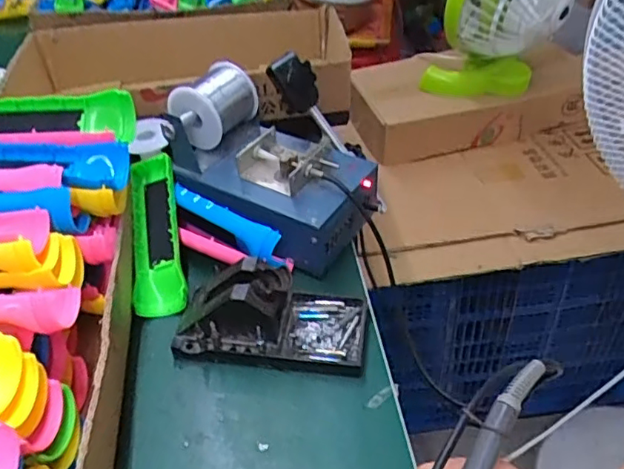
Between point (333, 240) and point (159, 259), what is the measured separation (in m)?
0.164

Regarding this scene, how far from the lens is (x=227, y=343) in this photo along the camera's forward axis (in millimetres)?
477

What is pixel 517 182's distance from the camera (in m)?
0.918

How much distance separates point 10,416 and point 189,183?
28.1 centimetres

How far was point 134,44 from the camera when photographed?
0.856 meters

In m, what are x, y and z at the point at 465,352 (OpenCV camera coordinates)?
(0.278, 0.215, 1.034)

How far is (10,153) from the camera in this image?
48.0cm

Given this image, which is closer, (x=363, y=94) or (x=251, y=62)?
(x=251, y=62)

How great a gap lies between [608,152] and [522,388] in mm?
358

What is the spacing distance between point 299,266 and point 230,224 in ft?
0.253

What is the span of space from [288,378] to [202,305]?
0.310 ft

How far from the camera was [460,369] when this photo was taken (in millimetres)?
1065

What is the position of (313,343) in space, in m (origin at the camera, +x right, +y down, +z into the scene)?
(0.001, 0.092, 0.479)

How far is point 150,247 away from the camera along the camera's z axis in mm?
542

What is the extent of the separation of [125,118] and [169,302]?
0.572 ft

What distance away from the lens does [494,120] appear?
3.146ft

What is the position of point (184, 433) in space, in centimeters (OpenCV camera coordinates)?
(-9.7, 15.2, 43.4)

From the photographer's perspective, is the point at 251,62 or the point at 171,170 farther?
the point at 251,62

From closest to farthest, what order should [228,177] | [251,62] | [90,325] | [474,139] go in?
[90,325] → [228,177] → [251,62] → [474,139]

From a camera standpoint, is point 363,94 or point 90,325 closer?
point 90,325

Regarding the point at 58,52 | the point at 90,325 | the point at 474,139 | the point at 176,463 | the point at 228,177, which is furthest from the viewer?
the point at 474,139

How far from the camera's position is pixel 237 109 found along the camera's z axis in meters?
0.586

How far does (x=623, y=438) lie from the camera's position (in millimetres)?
1108
